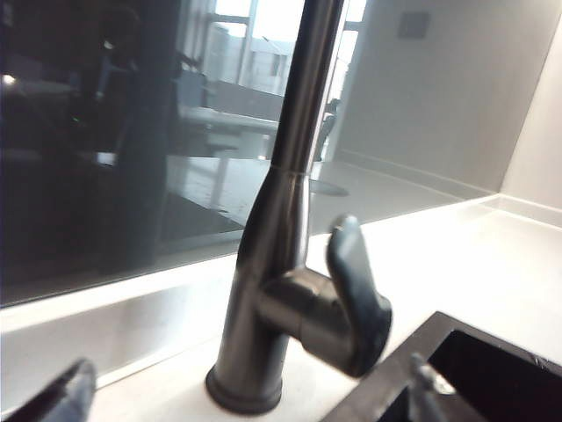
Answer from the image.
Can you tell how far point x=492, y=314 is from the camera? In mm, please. 456
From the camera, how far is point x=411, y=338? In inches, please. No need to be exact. 14
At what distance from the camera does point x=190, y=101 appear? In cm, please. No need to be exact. 26
